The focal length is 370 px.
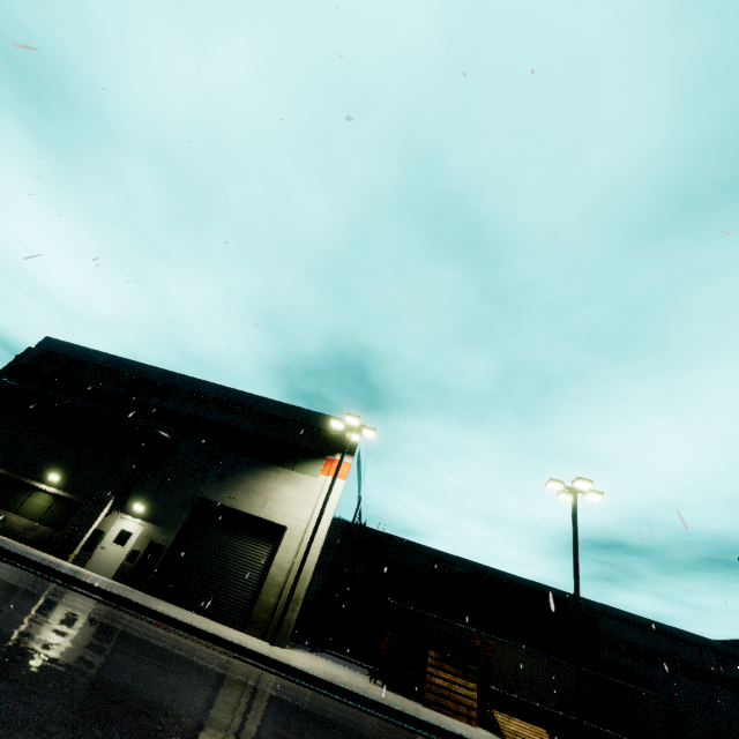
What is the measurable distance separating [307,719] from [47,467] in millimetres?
21406

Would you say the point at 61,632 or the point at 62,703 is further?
the point at 61,632

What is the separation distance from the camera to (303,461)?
2061 centimetres

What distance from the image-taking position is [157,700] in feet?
14.9

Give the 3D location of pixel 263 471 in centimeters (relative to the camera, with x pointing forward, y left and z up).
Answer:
(2009, 575, -556)

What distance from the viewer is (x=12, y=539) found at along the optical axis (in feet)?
58.7

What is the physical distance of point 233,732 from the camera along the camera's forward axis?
14.6 ft

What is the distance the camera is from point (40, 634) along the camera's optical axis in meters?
5.38

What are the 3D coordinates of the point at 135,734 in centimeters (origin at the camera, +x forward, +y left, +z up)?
(341, 216, -337)

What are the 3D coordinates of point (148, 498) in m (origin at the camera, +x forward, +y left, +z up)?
(19.17, 11.47, -6.68)

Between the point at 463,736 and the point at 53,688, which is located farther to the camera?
the point at 463,736

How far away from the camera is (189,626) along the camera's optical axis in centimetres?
1066

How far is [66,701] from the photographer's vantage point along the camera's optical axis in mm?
3549

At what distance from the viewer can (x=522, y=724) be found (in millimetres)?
13570

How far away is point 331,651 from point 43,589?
2784cm

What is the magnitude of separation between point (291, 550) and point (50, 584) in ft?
31.0

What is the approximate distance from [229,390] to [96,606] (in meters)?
14.2

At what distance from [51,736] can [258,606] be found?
51.6 feet

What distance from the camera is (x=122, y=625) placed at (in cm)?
853

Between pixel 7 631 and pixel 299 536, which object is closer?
pixel 7 631

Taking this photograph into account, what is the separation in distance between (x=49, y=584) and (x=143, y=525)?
341 inches

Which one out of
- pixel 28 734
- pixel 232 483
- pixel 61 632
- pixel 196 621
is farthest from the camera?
pixel 232 483

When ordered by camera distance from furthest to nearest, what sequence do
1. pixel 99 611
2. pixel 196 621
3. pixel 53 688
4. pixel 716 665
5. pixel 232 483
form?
1. pixel 716 665
2. pixel 232 483
3. pixel 196 621
4. pixel 99 611
5. pixel 53 688
